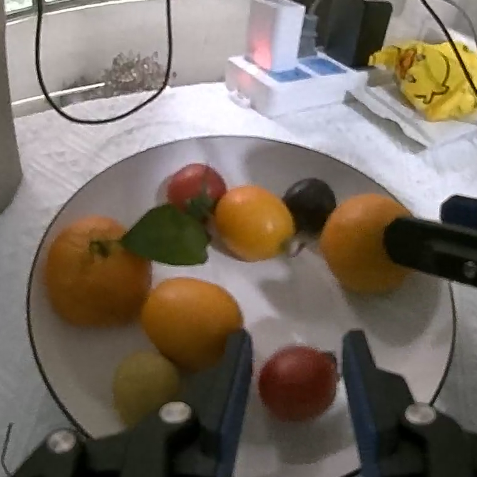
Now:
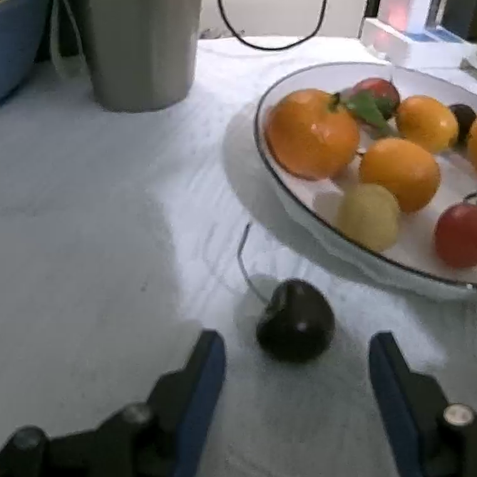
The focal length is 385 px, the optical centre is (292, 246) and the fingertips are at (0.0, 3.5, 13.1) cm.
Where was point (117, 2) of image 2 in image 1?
out of view
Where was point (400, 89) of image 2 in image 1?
[228, 176]
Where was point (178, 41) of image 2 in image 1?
out of view
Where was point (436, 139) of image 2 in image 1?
[264, 244]
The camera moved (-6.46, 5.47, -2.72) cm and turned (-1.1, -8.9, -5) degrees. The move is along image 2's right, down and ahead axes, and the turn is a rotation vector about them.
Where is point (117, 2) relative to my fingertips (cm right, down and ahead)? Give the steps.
In image 1: out of view, so can't triangulate
Depth by eye: about 15.7 cm
Right of the camera: about -9.3 cm
Down from the camera: about -12.9 cm
Offset = (right, down, depth) - fingertips = (-9.3, -12.9, 15.7) - (0.0, 3.5, 13.1) = (-9.3, -16.4, 2.6) cm
If I closed now, would that point be between the fingertips? no
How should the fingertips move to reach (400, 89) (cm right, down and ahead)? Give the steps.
In image 1: (228, 176)
Lens distortion: too large to triangulate
Depth by eye: about 23.1 cm
Right of the camera: about 7.1 cm
Down from the camera: about -10.3 cm
Offset = (right, down, depth) - fingertips = (7.1, -10.3, 23.1) - (0.0, 3.5, 13.1) = (7.1, -13.8, 10.0) cm
If I closed now, would that point be between the fingertips? no
